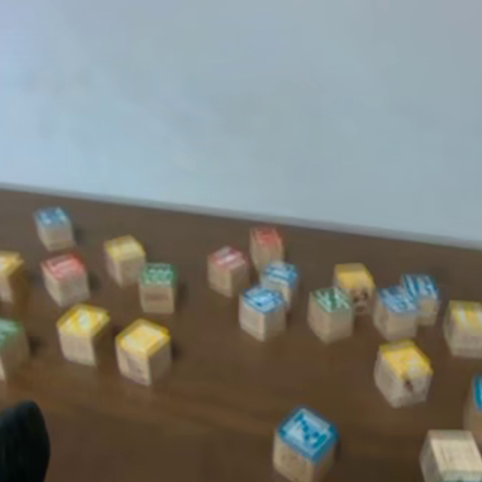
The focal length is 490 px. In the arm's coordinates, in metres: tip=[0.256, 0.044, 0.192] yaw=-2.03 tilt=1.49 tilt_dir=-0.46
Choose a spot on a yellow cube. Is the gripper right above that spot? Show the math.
Yellow cube: pixel (350, 275)
Going straight down, the gripper lands: below the image
Gap right in the image ≈ 0.066 m
Gap up in the image ≈ 0.349 m
Image right, in the arm's axes = (cos(yaw), sin(yaw)) = (cos(-2.03), sin(-2.03)) = (-0.443, -0.896)
Image up, in the arm's axes = (-sin(yaw), cos(yaw)) = (0.896, -0.443)
Move = gap right · image right + gap up · image up = 0.066 · (-0.443, -0.896) + 0.349 · (0.896, -0.443) = (0.283, -0.214) m
Goal = tip + move = (0.256, 0.044) + (0.283, -0.214) = (0.539, -0.170) m
Distance to move = √(0.283² + (-0.214)²) = 0.355 m
Lined up (within 0.02 m)? 0.355 ≥ 0.02, so no
